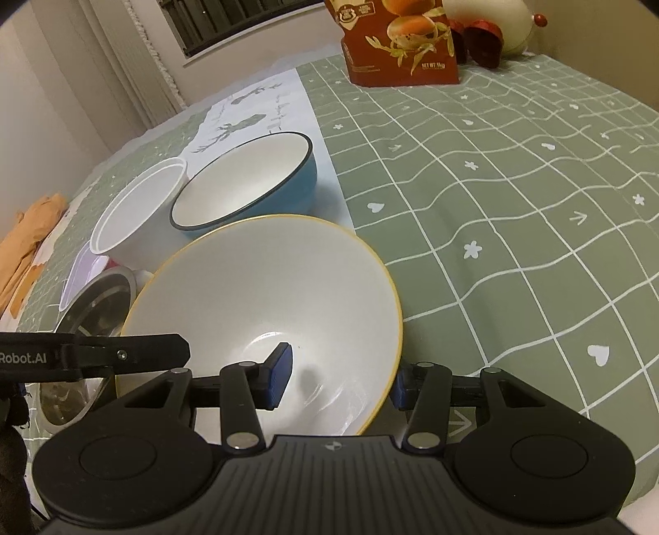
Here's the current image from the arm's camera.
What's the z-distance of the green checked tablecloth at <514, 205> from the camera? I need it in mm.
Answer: approx. 206 millimetres
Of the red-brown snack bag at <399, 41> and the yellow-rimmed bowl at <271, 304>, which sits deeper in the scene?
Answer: the red-brown snack bag
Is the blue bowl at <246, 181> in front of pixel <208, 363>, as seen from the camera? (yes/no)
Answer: no
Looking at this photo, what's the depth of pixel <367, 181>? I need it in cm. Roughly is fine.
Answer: approx. 29 centimetres
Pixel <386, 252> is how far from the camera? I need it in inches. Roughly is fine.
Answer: approx. 9 inches
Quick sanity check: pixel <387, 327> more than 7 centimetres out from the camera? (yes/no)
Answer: yes
